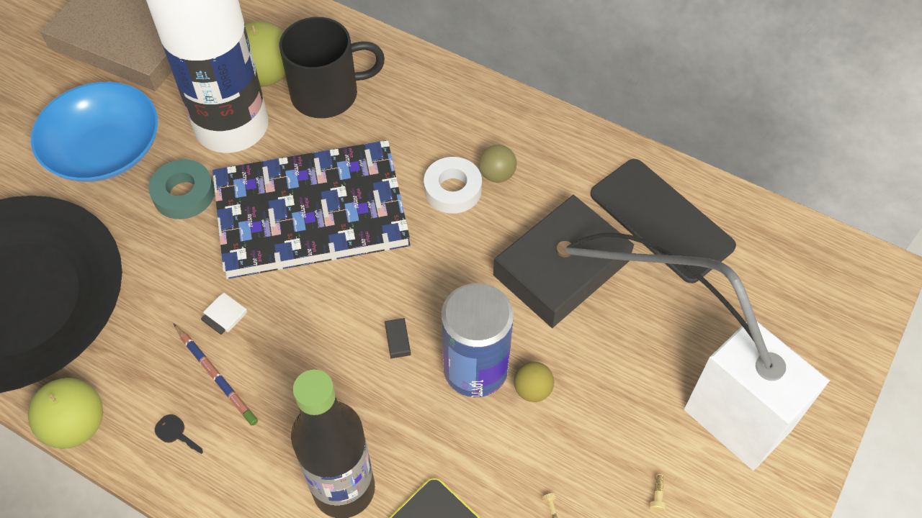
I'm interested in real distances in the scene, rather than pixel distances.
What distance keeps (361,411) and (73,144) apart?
0.482 m

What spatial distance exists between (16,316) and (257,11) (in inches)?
19.25

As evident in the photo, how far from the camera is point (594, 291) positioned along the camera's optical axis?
1.055m

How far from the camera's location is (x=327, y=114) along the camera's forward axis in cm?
117.7

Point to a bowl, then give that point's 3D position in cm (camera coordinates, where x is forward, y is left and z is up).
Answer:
(94,132), at (116.7, 42.9, 14.9)

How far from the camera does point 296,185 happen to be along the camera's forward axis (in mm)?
1111

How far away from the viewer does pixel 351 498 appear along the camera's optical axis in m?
0.892

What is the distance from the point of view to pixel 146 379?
3.300 ft

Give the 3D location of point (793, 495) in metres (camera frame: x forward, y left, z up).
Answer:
(0.944, -0.315, -0.224)

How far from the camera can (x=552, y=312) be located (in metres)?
1.009

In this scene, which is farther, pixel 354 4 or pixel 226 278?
pixel 354 4

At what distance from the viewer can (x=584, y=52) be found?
1.452m

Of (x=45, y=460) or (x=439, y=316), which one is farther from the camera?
(x=45, y=460)

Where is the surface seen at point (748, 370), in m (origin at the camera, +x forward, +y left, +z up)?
(0.876, -0.253, -0.099)

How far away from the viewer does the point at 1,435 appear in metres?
1.699

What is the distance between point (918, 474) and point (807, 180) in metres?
0.601

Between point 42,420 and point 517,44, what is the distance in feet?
2.937

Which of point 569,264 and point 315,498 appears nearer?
point 315,498
